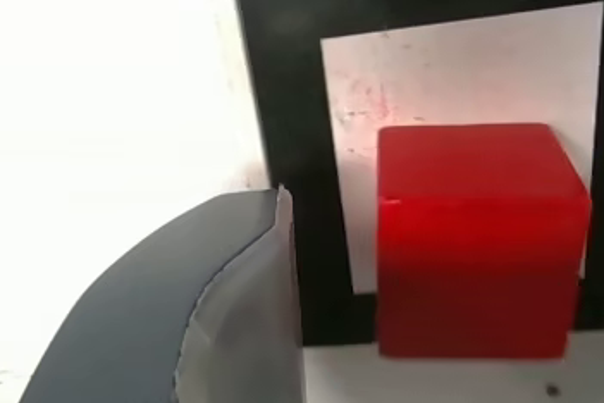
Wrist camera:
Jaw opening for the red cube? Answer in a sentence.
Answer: The real width of the red cube is roughly 39 millimeters.
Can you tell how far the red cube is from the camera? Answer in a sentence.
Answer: The image puts the red cube at a depth of 128 millimeters.
